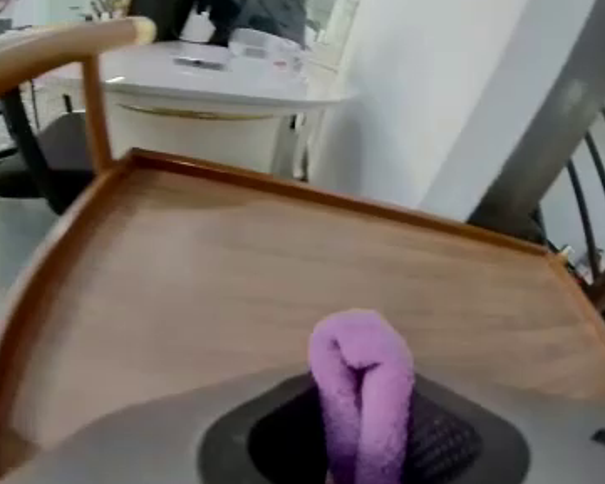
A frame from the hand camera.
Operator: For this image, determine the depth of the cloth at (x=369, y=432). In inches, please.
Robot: 3.0 inches
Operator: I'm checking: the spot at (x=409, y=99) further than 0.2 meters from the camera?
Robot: yep
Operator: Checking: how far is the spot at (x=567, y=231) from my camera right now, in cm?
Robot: 176.3 centimeters
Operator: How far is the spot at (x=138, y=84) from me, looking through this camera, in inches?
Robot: 7.5 inches
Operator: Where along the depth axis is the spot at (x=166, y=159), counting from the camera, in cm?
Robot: 23.8 centimeters
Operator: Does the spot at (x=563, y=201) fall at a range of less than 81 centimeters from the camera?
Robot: nope
